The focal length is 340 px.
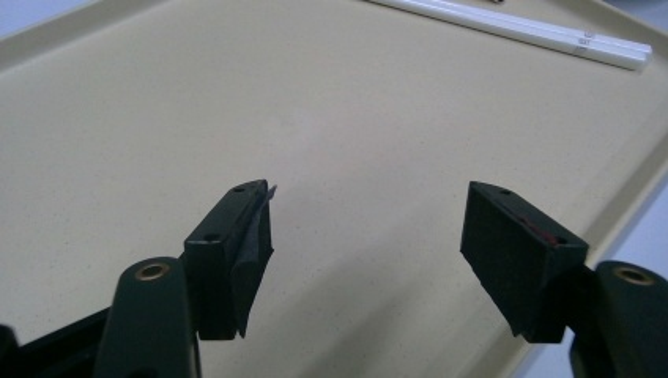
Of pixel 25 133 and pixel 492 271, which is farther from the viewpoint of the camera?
pixel 25 133

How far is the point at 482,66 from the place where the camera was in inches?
9.63

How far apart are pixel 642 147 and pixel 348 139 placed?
0.585 ft

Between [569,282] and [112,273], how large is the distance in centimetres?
19.2

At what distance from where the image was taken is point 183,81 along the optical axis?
0.242 meters

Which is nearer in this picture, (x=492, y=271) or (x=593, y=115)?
(x=492, y=271)

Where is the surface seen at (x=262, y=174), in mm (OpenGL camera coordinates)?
(-41, 8, -202)

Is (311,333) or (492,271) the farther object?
(311,333)

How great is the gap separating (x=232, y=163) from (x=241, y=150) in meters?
0.010

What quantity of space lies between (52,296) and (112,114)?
0.121 m

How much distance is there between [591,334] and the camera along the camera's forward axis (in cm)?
6.1

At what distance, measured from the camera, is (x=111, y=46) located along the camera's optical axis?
0.262 meters

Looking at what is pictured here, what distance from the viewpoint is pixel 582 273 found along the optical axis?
68mm

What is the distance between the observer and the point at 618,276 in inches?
2.48

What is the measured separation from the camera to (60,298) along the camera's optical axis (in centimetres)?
16.6

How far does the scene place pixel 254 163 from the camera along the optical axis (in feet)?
0.676

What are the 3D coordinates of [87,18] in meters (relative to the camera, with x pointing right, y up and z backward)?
(-0.191, 0.133, -0.264)

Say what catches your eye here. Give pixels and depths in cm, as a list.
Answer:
- bare tray floor [331,118]: 22.3 cm
